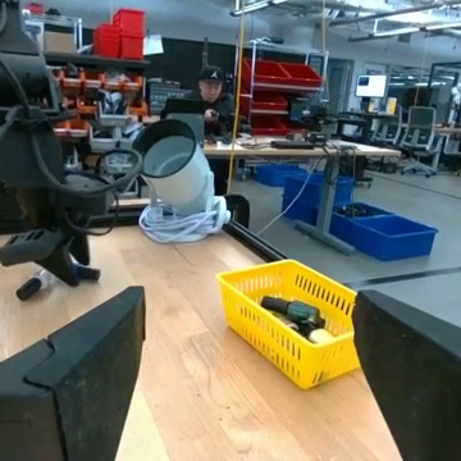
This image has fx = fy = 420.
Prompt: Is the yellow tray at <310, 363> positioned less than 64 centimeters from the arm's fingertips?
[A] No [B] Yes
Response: B

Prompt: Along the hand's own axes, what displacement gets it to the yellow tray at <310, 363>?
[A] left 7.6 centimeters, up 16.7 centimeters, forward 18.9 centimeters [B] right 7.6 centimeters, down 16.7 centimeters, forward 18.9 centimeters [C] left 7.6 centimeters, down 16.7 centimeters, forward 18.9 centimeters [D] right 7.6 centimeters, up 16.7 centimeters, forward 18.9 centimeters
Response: B

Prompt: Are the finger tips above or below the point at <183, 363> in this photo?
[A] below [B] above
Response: B

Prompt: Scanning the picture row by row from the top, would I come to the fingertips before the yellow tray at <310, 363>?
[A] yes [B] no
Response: A

